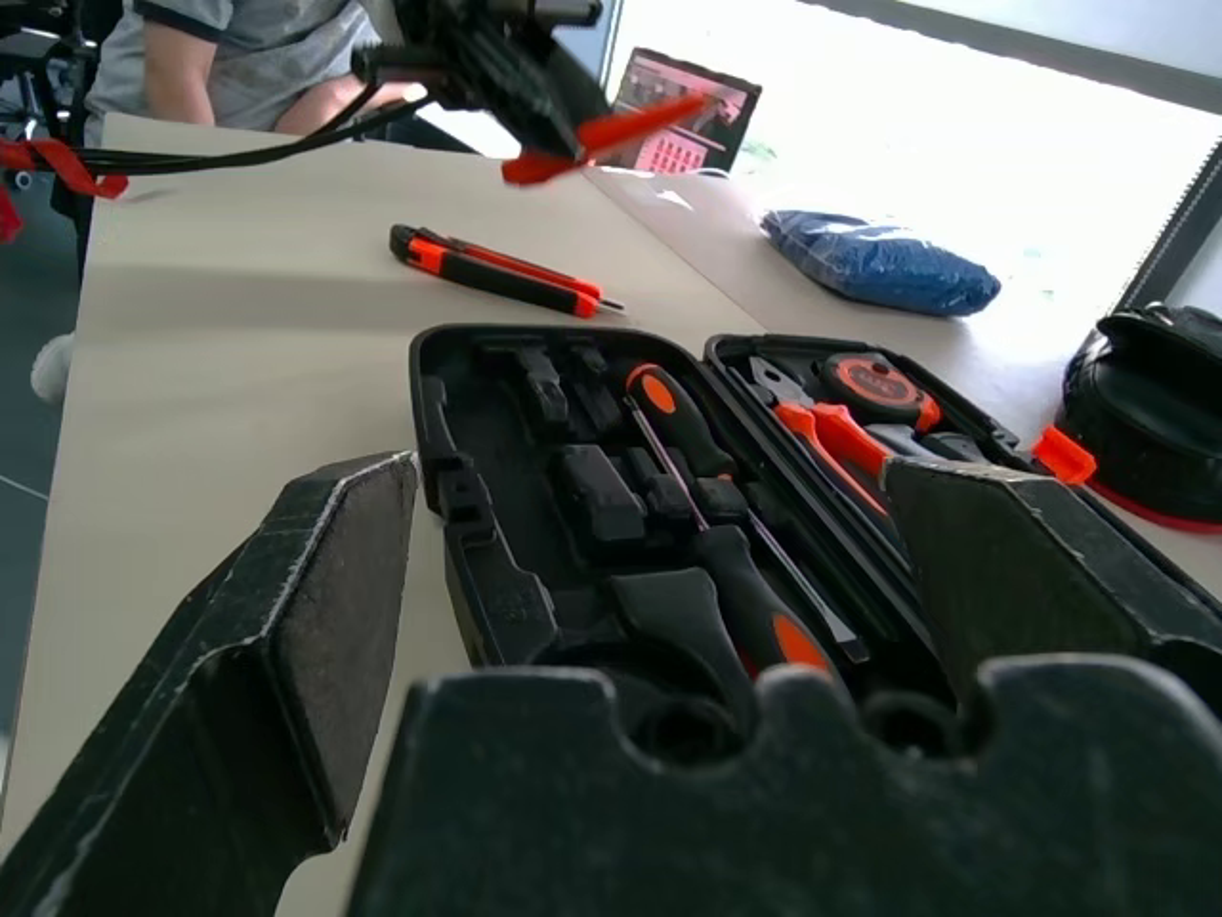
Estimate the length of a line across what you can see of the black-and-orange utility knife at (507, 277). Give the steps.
Real span ≈ 13.4 cm
Endpoints: (390, 238), (600, 308)
Span in the image = √((600 - 390)² + (308 - 238)²) = 221 px
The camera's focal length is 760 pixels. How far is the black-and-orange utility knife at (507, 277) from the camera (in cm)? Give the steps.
Distance = focal length · real span / span in the image = 760 · 13.4 / 221 = 46.1 cm
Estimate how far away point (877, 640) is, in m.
0.246
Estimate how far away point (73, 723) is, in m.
0.190
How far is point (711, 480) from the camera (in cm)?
29.4
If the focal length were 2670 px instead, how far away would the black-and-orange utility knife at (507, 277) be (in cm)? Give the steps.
Distance = focal length · real span / span in the image = 2670 · 13.4 / 221 = 161.9 cm
